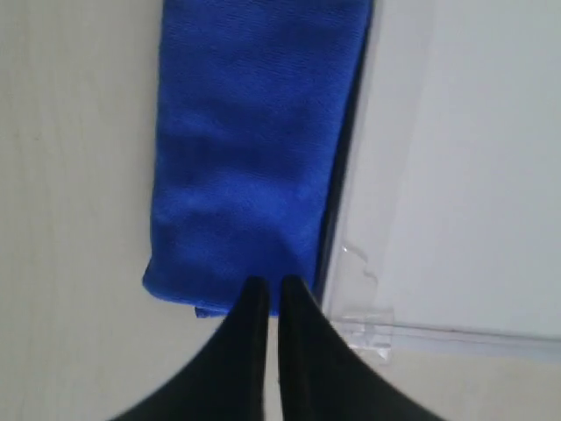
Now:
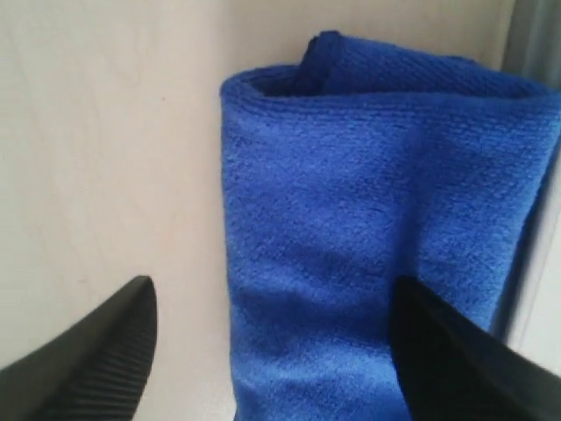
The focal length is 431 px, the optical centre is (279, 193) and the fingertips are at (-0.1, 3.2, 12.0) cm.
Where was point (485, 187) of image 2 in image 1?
[325, 52]
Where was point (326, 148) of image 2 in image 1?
[231, 18]
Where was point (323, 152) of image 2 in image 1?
[228, 20]
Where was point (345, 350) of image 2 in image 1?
[239, 179]
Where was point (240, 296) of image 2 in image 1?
[164, 139]
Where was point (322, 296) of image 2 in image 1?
[223, 137]
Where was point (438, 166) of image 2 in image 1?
[299, 36]
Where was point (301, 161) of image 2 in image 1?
[214, 27]
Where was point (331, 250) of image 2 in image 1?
[231, 100]
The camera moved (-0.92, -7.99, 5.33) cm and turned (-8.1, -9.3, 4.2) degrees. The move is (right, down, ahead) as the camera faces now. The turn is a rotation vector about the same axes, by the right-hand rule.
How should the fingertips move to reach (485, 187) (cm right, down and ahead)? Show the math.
Match in image 1: (325, 52)
Lens distortion: small
Corrected for the turn = (325, 52) rotated by (8.1, 9.3, -4.2) degrees = (389, -31)
Shift in y = -31 - 187 = -218 px
Pixels from centre = -31 - 193 = -224 px
Depth = (focal length * move down - pixels from centre * move ahead) / shift = (431 * (-7.99) - (-224) * 5.33) / (-218) = (-3443.69 - (-1193.92)) / (-218) = -2249.77 / (-218) = 10.3 cm
Right of the camera = (x - centre x) * depth / focal length = (485 - 279) * 10.3 / 431 = 4.9 cm
Down from the camera = (y - centre y) * depth / focal length = (187 - 193) * 10.3 / 431 = -0.1 cm
From the fingertips = (right, down, depth) - fingertips = (4.9, -0.1, 10.3) - (-0.1, 3.2, 12.0) = (5.0, -3.3, -1.7) cm
Between the fingers? no
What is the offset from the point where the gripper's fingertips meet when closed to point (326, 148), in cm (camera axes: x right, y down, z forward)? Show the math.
Match in image 1: (231, 18)
Lens distortion: small
Corrected for the turn = (231, 18) rotated by (8.1, 9.3, -4.2) degrees = (284, -54)
Shift in y = -54 - 148 = -202 px
Pixels from centre = -54 - 193 = -247 px
Depth = (focal length * move down - pixels from centre * move ahead) / shift = (431 * (-7.99) - (-247) * 5.33) / (-202) = (-3443.69 - (-1316.51)) / (-202) = -2127.18 / (-202) = 10.5 cm
Right of the camera = (x - centre x) * depth / focal length = (326 - 279) * 10.5 / 431 = 1.1 cm
Down from the camera = (y - centre y) * depth / focal length = (148 - 193) * 10.5 / 431 = -1.1 cm
From the fingertips = (right, down, depth) - fingertips = (1.1, -1.1, 10.5) - (-0.1, 3.2, 12.0) = (1.2, -4.3, -1.5) cm
Between the fingers? no
